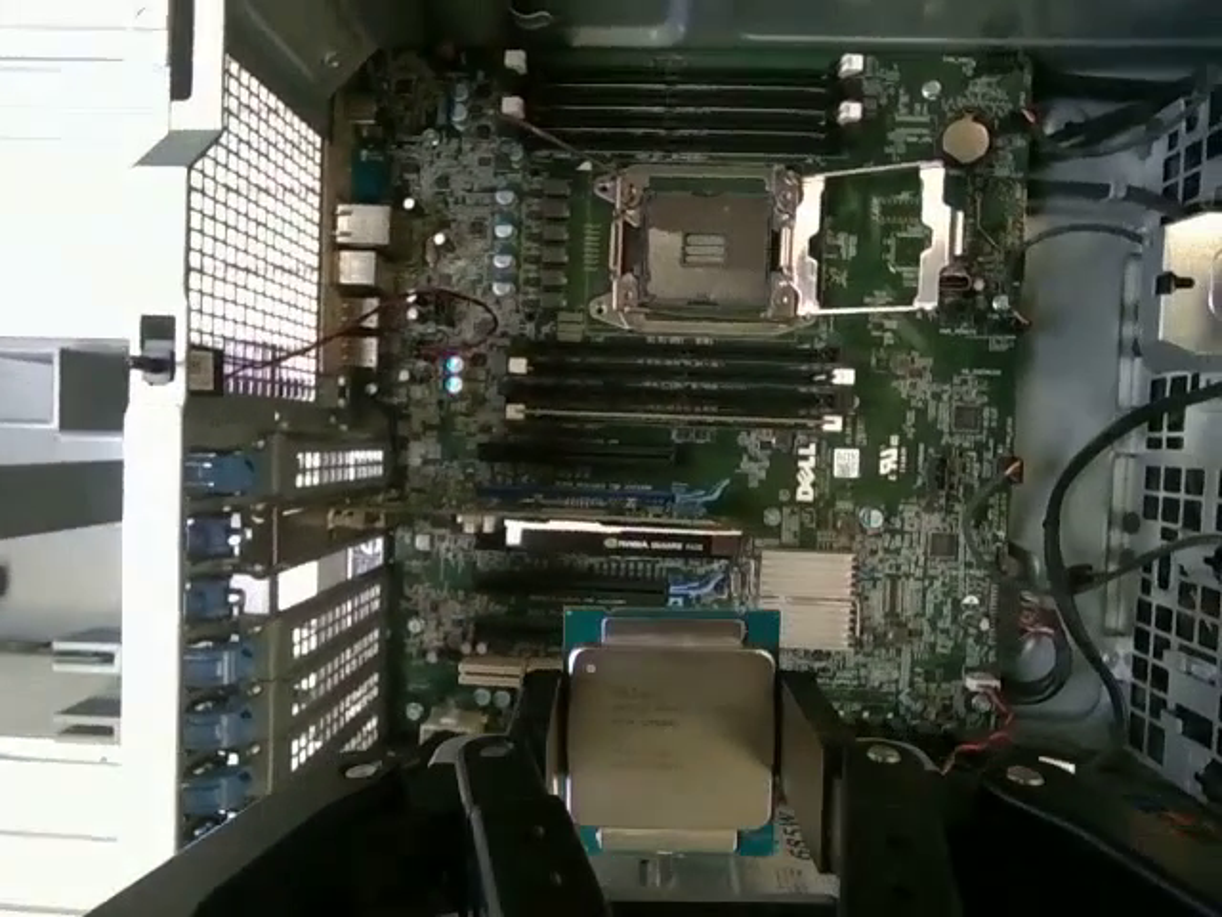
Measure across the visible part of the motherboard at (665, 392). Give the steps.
True size ≈ 29.2 cm
Endpoints: (382, 392), (1012, 392)
Size in the image = 1012 - 382 = 630 px
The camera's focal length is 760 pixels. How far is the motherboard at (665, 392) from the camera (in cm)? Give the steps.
Depth = focal length × true size / size in the image = 760 × 29.2 / 630 = 35.2 cm
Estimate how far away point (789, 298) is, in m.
0.34
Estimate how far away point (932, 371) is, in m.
0.34
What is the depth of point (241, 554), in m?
0.25
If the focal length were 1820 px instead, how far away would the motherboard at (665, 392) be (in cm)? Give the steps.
Depth = focal length × true size / size in the image = 1820 × 29.2 / 630 = 84.4 cm
